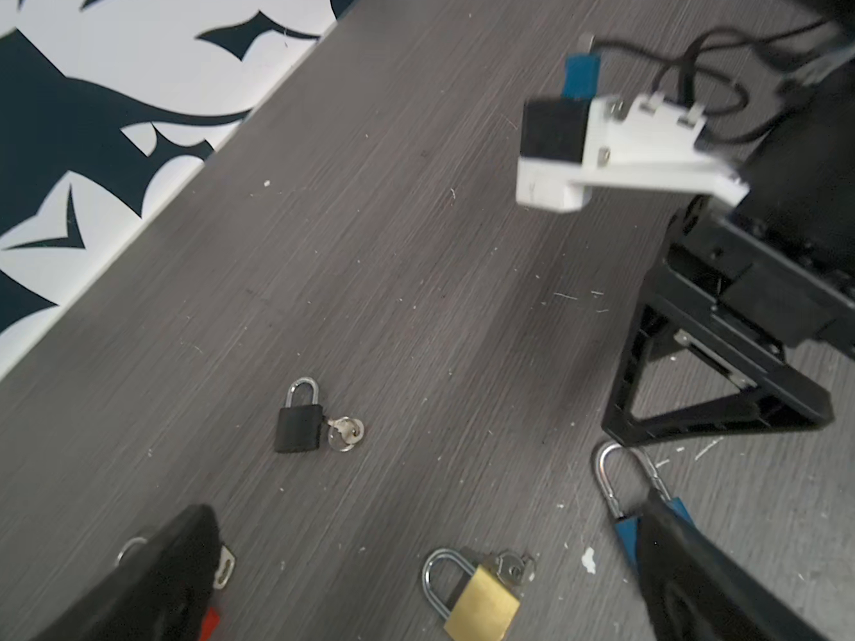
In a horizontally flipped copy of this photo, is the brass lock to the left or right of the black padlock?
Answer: left
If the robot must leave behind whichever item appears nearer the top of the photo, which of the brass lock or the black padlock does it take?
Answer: the brass lock
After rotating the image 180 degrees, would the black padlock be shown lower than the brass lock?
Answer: yes
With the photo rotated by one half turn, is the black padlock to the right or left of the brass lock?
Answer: right
